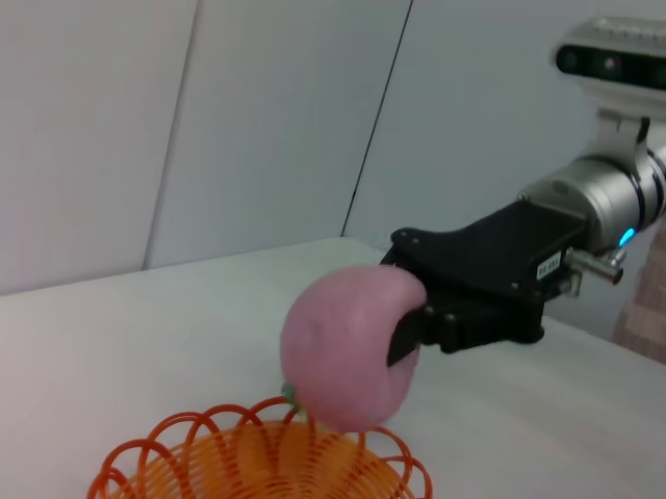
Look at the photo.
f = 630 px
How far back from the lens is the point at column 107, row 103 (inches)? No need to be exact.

19 in

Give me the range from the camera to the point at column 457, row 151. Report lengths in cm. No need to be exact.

85 cm

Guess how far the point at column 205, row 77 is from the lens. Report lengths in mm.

565 mm

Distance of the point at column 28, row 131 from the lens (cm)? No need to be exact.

44 cm

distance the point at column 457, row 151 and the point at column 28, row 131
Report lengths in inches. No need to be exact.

22 in

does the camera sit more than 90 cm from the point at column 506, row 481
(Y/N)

N

